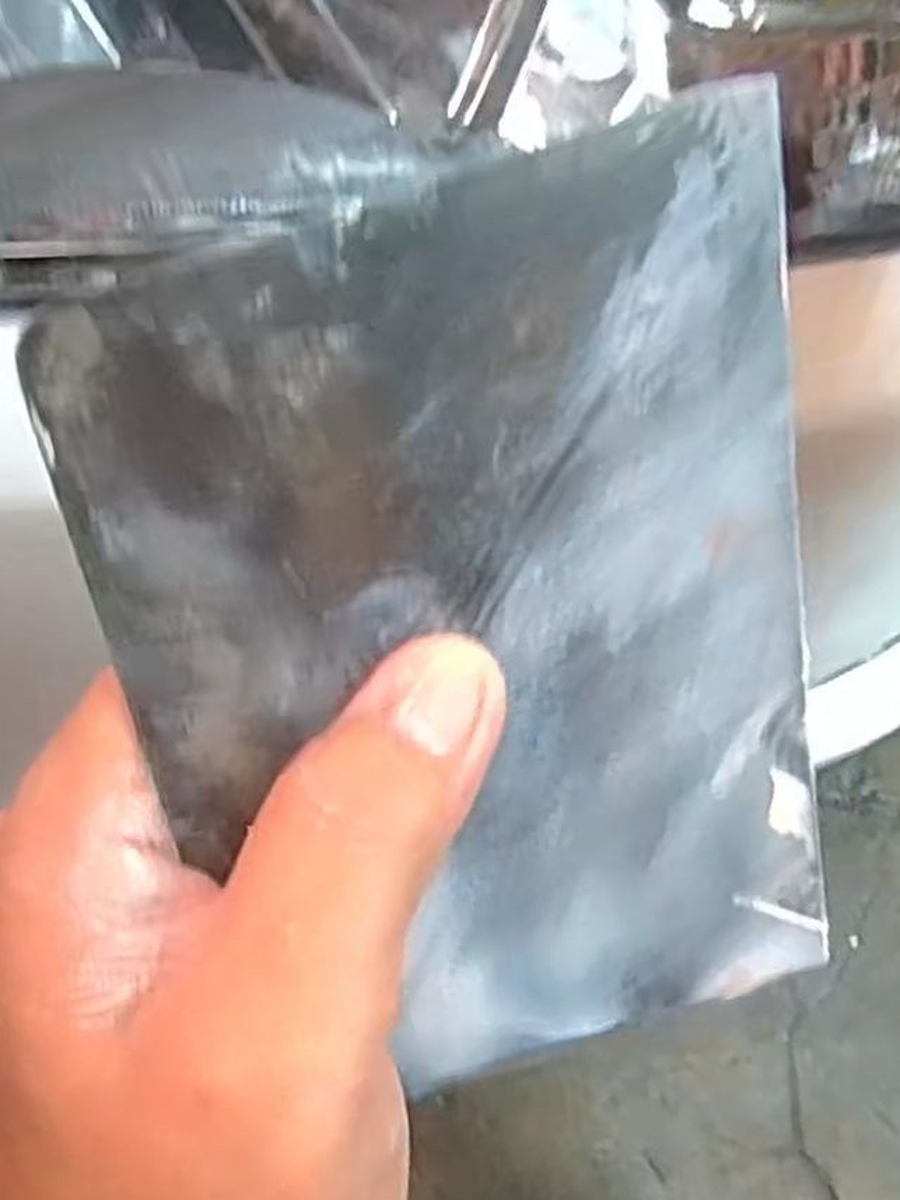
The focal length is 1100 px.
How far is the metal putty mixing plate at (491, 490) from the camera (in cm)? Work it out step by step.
Edge pixels: (387, 205), (659, 1013)
True size ≈ 12.1 cm
Size in pixels = √((659 − 387)² + (1013 − 205)²) = 853 px
Depth = focal length × true size ÷ size in pixels = 1100 × 12.1 ÷ 853 = 15.6 cm
